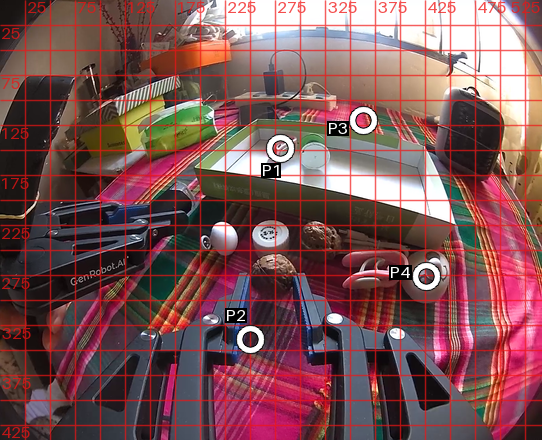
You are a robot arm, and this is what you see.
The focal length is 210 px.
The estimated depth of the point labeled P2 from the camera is 11.7 cm.
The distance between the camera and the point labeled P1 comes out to 24.0 cm.
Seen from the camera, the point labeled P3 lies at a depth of 35.9 cm.
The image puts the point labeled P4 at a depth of 11.1 cm.
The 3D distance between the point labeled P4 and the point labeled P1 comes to 20.6 cm.
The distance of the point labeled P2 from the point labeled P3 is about 43.0 cm.
